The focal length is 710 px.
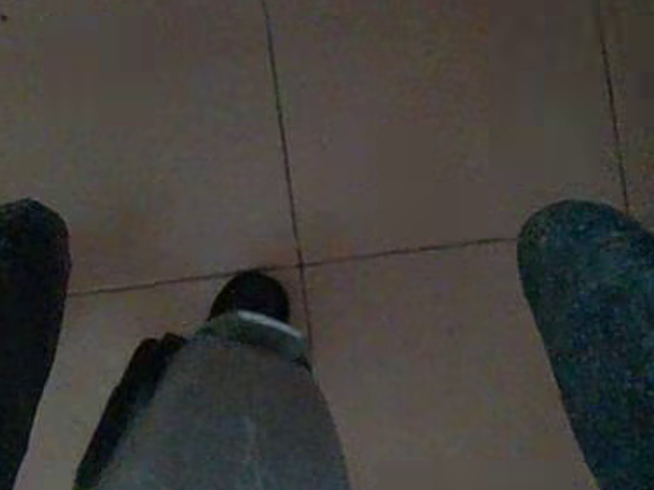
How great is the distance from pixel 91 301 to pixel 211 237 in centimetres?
12.5

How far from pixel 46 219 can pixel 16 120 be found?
1.925ft

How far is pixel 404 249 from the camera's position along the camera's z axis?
627mm

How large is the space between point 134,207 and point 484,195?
1.010 ft

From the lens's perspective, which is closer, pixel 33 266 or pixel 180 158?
pixel 33 266

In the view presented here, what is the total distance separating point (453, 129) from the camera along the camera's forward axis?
0.615 meters

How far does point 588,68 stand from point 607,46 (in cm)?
2.4

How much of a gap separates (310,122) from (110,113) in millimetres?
180

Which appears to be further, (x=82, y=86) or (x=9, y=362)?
(x=82, y=86)

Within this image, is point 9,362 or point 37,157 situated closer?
point 9,362

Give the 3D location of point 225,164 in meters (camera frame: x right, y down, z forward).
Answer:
(-0.091, -0.072, 0.622)

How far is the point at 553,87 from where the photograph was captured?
61.7 centimetres

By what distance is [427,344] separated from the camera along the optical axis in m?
0.632

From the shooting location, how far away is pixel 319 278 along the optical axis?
0.627 metres

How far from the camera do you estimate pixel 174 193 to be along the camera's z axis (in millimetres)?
623

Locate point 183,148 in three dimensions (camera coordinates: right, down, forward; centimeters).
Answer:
(-12.9, -8.6, 62.1)

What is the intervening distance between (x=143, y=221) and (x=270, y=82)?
16.8cm

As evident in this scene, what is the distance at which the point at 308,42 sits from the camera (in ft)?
1.988

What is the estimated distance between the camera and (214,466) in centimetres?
15.5

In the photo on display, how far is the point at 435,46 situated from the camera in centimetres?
60.7

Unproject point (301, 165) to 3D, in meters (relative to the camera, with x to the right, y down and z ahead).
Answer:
(-0.023, -0.070, 0.620)
